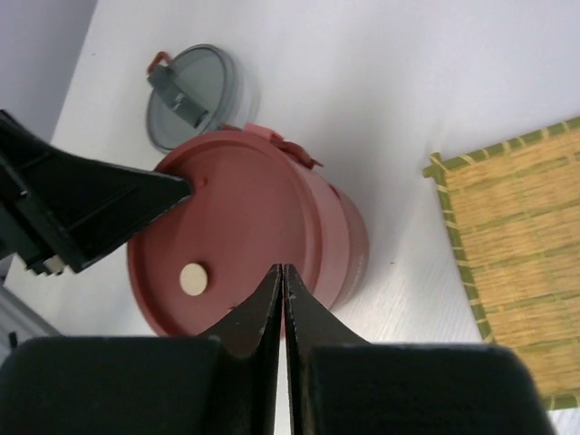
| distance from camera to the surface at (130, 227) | 0.220 meters |
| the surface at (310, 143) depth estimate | 0.384 meters |
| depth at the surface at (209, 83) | 0.409 meters |
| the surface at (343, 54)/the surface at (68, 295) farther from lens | the surface at (68, 295) |
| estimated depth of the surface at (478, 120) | 0.318 meters |
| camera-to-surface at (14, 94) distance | 0.562 meters |
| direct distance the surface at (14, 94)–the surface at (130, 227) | 0.525 meters |
